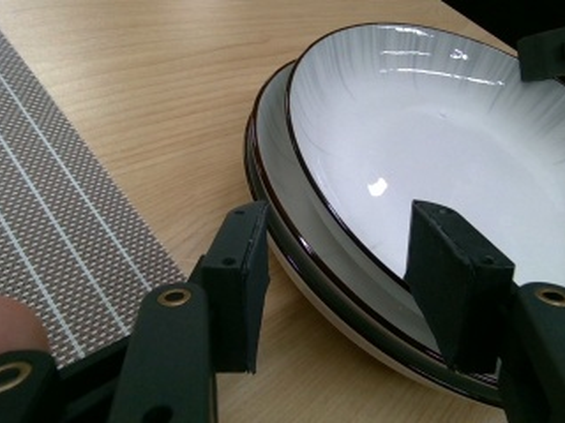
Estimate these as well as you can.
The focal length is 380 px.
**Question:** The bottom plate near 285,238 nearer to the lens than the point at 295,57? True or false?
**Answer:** True.

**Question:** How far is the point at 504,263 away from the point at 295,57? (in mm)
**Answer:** 232 millimeters.

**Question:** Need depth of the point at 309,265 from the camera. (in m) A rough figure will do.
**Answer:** 0.11 meters.

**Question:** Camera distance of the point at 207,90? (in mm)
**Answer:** 211 millimeters.

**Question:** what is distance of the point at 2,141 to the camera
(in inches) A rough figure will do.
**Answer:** 6 inches.

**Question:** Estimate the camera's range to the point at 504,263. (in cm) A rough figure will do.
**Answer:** 7 centimeters.

